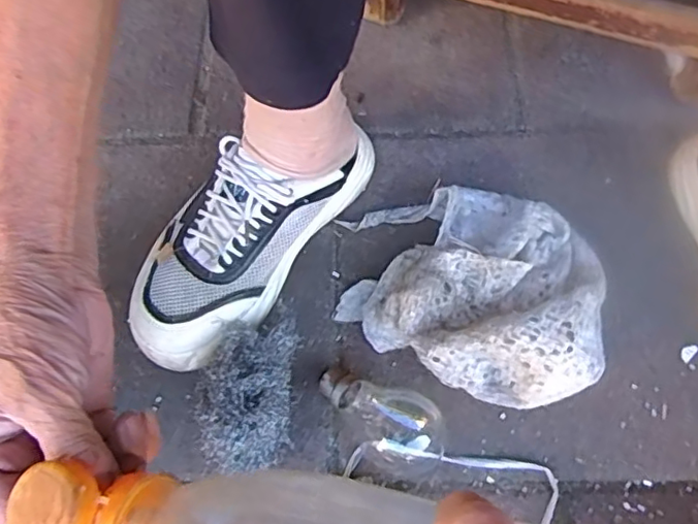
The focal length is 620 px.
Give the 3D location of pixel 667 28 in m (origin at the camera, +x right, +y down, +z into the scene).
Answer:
(0.245, -0.180, 0.474)

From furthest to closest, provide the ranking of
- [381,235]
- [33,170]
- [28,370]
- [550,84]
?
[550,84], [381,235], [33,170], [28,370]

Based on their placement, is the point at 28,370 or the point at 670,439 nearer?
the point at 28,370

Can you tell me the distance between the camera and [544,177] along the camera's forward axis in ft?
1.76

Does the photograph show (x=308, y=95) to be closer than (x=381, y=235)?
Yes

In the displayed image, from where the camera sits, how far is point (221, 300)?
442mm

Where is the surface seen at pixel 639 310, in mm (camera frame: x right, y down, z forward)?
(228, 38, 483)

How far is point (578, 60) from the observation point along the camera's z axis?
585mm

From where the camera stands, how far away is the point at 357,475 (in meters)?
0.44

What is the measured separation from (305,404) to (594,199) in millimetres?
298

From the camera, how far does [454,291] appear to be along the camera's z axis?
0.46 metres

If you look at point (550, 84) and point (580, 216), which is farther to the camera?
point (550, 84)

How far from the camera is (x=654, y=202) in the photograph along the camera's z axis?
0.52 m

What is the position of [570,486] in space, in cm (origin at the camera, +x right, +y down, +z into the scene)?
(15.6, 15.8, 43.3)

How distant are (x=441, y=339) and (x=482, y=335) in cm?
2.8

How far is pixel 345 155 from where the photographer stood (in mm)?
486

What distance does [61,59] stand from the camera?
0.29 meters

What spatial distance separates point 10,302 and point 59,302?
0.02m

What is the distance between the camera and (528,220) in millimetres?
468

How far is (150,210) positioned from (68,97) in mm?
249

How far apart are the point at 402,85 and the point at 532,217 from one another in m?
0.20

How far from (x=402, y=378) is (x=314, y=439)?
0.08 m

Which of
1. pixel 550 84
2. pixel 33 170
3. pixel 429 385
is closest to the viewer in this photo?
pixel 33 170
